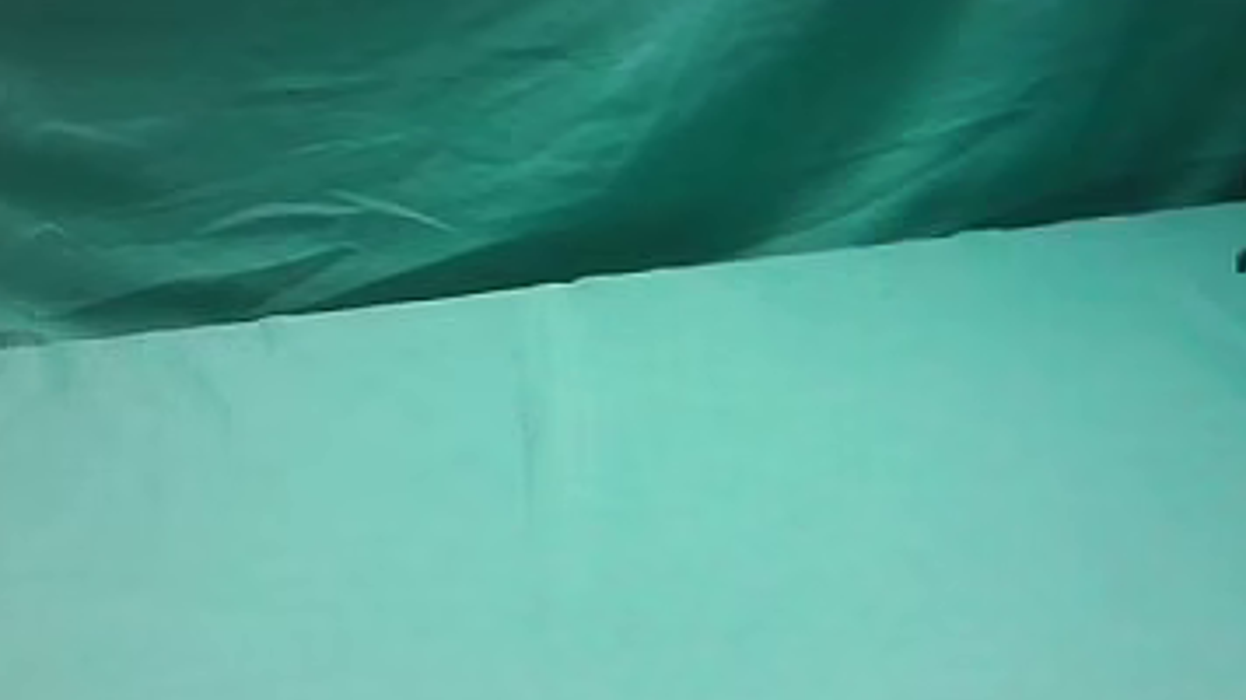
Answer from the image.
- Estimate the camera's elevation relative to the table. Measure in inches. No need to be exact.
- about 10 inches
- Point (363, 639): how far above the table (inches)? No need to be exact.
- about 0 inches
